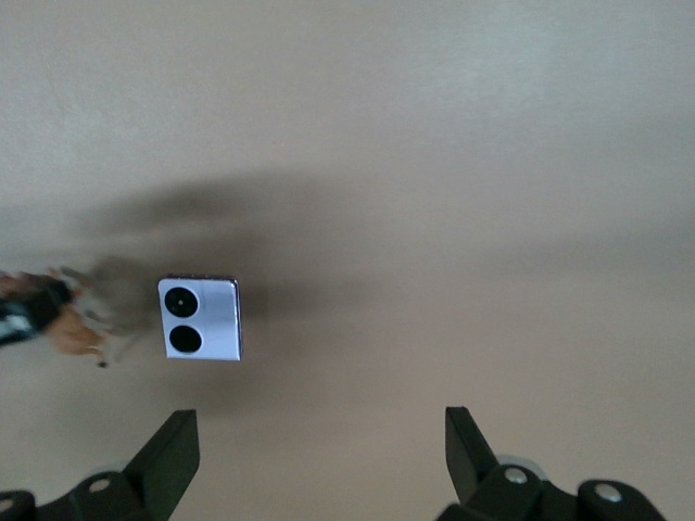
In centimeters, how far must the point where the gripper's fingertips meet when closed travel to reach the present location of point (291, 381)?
28.7

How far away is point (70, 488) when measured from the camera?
497 millimetres

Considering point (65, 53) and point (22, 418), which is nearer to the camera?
point (65, 53)

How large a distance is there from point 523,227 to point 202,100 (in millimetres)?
303

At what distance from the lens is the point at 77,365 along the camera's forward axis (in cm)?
44.3

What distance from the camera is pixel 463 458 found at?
0.12 metres

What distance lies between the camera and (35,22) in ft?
1.12

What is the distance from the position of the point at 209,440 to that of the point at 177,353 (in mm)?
121

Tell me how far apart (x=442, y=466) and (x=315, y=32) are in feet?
1.48

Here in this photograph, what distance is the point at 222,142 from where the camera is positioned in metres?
0.37

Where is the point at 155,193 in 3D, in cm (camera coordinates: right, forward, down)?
(-17.8, 38.3, -6.3)

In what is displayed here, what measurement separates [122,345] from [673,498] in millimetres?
625

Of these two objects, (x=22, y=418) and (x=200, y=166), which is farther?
(x=22, y=418)

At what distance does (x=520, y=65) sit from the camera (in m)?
0.34

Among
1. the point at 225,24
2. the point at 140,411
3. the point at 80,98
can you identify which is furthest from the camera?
the point at 140,411

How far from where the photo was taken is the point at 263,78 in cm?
34.9

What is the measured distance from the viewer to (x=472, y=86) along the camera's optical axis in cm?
34.5

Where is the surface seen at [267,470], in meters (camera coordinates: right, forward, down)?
(-0.094, 0.477, 0.238)

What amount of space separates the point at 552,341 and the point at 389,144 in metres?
0.25

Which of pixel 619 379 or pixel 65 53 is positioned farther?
pixel 619 379

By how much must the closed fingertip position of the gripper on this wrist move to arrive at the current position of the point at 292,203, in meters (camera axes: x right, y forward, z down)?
(-0.041, 0.217, -0.113)

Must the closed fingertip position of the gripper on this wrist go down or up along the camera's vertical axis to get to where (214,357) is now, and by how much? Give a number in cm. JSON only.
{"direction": "down", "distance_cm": 3.5}

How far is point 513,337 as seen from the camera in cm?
41.3

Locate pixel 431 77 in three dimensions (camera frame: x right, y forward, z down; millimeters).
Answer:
(67, 344, -152)

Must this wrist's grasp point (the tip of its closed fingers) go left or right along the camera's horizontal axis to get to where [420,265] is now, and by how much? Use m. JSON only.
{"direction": "right", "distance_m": 0.077}

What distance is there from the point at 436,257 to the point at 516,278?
7.9 cm

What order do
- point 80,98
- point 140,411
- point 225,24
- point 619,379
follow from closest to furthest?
point 225,24 < point 80,98 < point 619,379 < point 140,411
